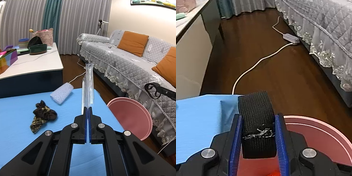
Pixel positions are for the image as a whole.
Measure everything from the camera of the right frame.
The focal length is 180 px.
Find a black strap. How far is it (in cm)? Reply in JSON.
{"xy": [258, 127], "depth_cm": 11.5}
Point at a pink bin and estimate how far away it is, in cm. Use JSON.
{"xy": [346, 148], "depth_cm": 26.7}
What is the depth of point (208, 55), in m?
0.86
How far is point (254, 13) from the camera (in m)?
2.07
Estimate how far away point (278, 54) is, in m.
1.12
